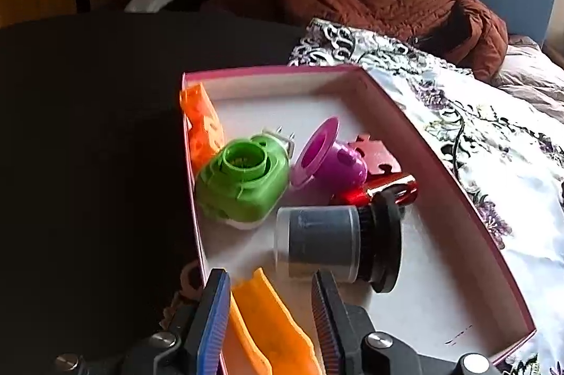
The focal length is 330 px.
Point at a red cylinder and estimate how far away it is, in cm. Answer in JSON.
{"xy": [406, 189], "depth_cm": 22.5}
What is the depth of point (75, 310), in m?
0.167
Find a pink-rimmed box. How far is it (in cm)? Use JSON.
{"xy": [432, 192], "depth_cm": 24.3}
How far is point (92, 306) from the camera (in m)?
0.171
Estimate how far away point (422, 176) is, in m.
0.253
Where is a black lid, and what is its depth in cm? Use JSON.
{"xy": [387, 242], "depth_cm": 16.3}
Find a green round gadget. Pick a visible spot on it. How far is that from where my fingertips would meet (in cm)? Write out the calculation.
Where the fingertips would meet: pixel (269, 276), depth ≈ 13.1 cm
Green round gadget: pixel (241, 182), depth ≈ 19.3 cm
Forward = object depth − fingertip depth = 19.3 − 13.1 = 6.2 cm
Right of the fingertips ≈ -1.7 cm
Down from the fingertips ≈ -4.0 cm
Straight-line distance = √(forward² + right² + down²) = √(6.2² + (-1.7)² + (-4.0)²) = 7.6 cm
